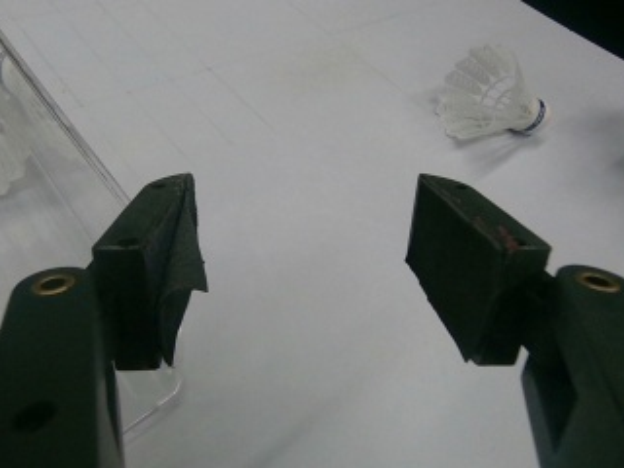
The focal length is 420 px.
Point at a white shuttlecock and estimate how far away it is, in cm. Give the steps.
Location: (490, 104)
Edge pixels: (486, 45), (494, 131)
Size in pixels = √((494 - 486)² + (131 - 45)²) = 86 px
True size ≈ 6.0 cm
Distance = focal length × true size / size in pixels = 420 × 6.0 / 86 = 29.3 cm
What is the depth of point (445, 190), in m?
0.101
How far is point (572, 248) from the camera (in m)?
0.257
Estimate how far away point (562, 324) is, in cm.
7.0
